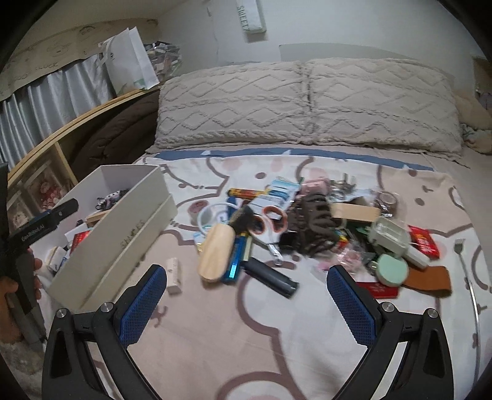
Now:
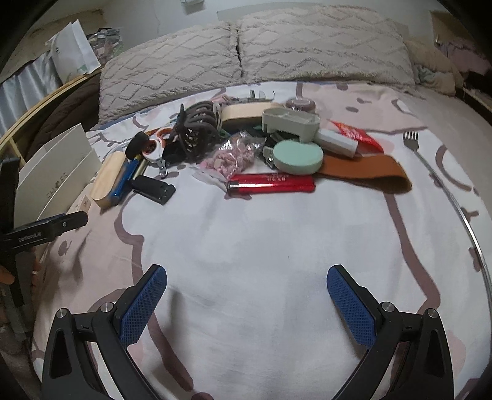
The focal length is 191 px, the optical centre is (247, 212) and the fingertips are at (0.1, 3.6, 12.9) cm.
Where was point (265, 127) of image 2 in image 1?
[373, 241]
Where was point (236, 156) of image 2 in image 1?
[349, 263]
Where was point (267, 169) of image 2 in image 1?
[368, 276]
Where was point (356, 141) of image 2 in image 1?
[427, 256]
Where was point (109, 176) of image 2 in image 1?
[218, 254]
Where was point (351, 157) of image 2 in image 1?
[421, 268]
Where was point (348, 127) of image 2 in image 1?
[419, 232]
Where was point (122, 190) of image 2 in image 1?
[236, 272]
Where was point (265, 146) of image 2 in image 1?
[371, 259]
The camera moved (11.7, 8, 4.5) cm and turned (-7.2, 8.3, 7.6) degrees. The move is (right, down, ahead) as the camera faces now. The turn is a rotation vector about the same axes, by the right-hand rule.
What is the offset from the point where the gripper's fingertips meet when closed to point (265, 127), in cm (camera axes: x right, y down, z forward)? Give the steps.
Same point in image 1: (373, 241)
Lens distortion: too large to triangulate
Estimated depth ≈ 18.7 cm
Right of the camera ≈ 1.9 cm
Down from the camera ≈ -9.0 cm
Offset = (right, down, depth) − fingertips = (1.9, -9.0, 18.7) − (0.1, 3.6, 12.9) = (1.8, -12.6, 5.8) cm
Between the fingers? no
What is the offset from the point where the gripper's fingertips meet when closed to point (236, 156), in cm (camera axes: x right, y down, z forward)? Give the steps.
Same point in image 1: (349, 263)
Lens distortion: too large to triangulate
Estimated depth ≈ 18.3 cm
Right of the camera = (x − centre x) × depth / focal length = (236 − 247) × 18.3 / 191 = -1.1 cm
Down from the camera = (y − centre y) × depth / focal length = (156 − 212) × 18.3 / 191 = -5.4 cm
Offset = (right, down, depth) − fingertips = (-1.1, -5.4, 18.3) − (0.1, 3.6, 12.9) = (-1.2, -9.0, 5.4) cm
Between the fingers? no
